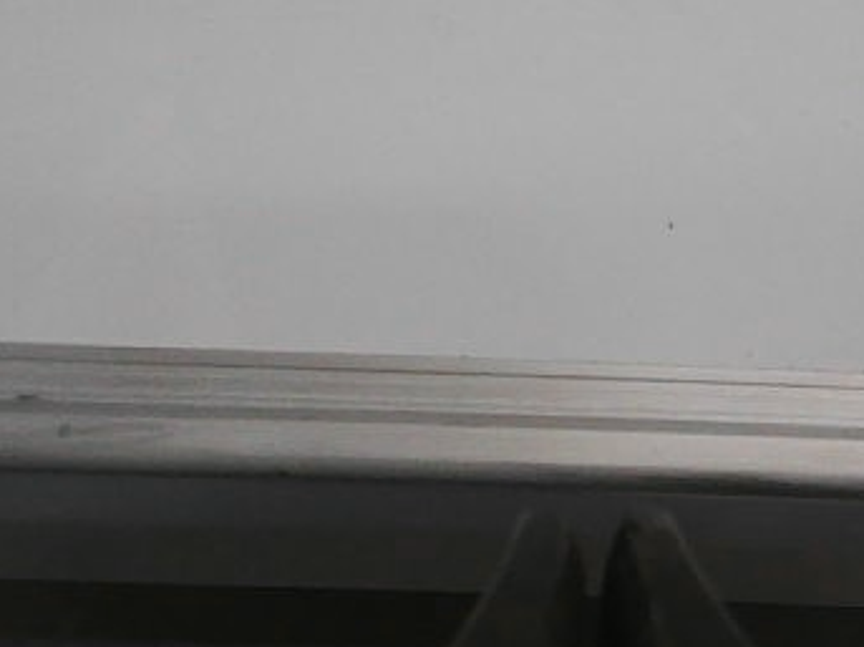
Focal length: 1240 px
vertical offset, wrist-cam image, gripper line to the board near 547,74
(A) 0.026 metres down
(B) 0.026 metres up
B
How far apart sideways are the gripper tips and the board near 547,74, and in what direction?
0.007 metres to the left
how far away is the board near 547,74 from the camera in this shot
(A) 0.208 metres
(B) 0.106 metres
A
